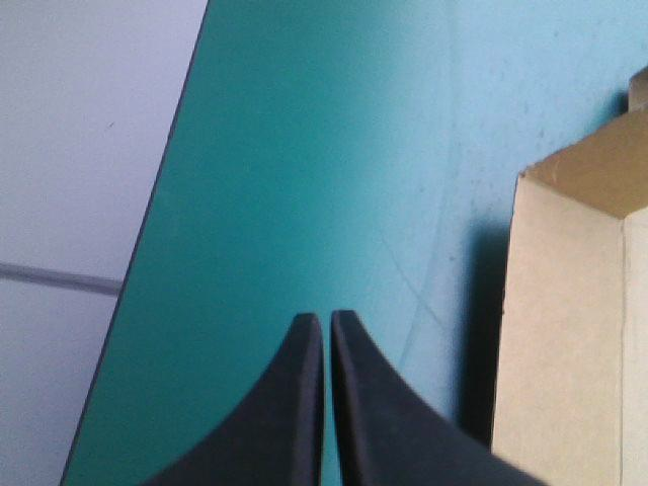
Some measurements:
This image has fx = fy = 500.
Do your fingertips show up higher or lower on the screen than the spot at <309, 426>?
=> Higher
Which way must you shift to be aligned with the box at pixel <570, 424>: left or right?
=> Right!
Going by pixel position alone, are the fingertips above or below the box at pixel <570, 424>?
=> Above
